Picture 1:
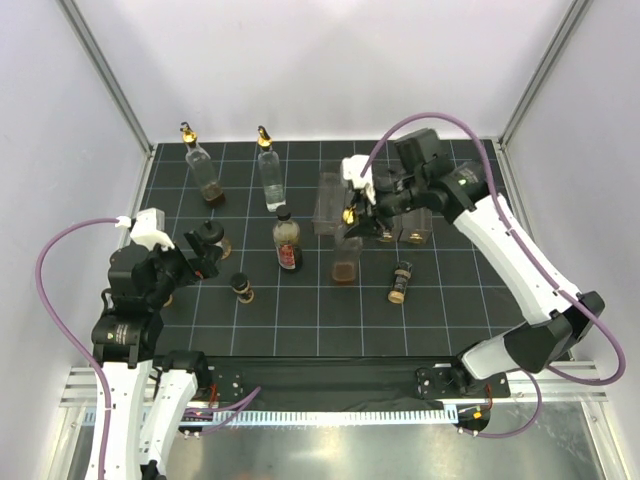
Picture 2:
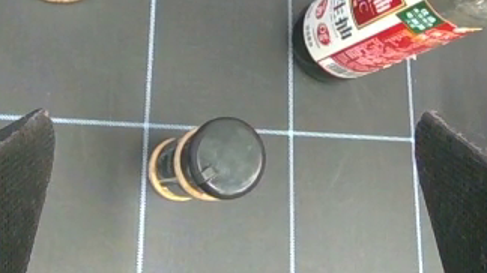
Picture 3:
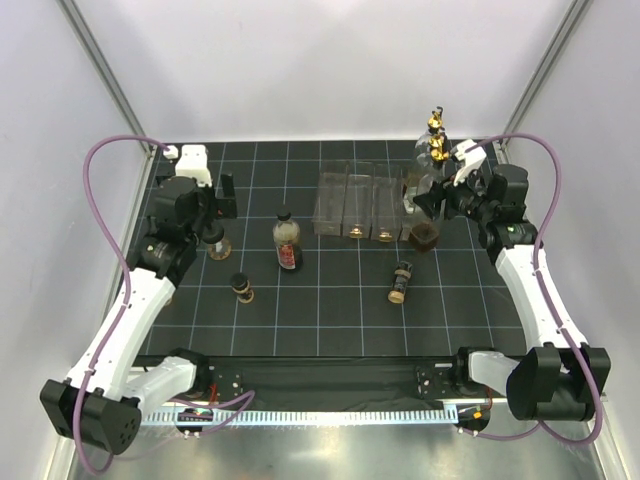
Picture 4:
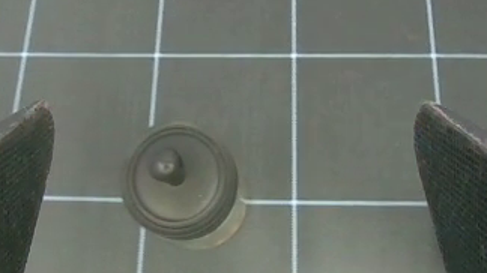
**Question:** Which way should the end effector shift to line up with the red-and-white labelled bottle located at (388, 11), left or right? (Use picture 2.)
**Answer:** Right

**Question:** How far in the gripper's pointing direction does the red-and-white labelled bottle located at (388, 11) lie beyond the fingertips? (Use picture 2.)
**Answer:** 5.7in

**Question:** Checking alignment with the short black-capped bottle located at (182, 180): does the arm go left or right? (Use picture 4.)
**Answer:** Left

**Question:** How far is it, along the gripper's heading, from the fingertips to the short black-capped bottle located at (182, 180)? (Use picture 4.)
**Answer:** 2.4in

